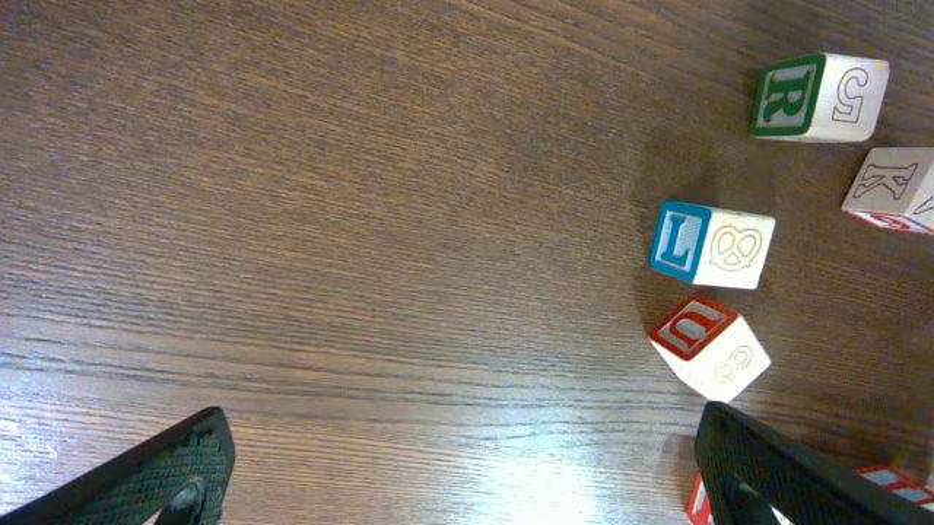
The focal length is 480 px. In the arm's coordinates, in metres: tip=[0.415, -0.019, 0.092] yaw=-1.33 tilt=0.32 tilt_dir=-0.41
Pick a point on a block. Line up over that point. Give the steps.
Block: at (822, 89)
Spot straight below the gripper: (415, 297)
Gap right in the image ~ 0.149 m
Gap up in the image ~ 0.083 m
Image right, in the arm's axes = (cos(yaw), sin(yaw)) = (cos(-1.33), sin(-1.33)) = (0.238, -0.971)
Image up, in the arm's axes = (-sin(yaw), cos(yaw)) = (0.971, 0.238)
Move = gap right * image right + gap up * image up = 0.149 * (0.238, -0.971) + 0.083 * (0.971, 0.238) = (0.116, -0.125) m
Target = tip + move = (0.415, -0.019) + (0.116, -0.125) = (0.531, -0.144) m
Distance to move = sqrt(0.116**2 + (-0.125)**2) = 0.171 m
Lined up already (within 0.02 m)? 0.171 >= 0.02, so no
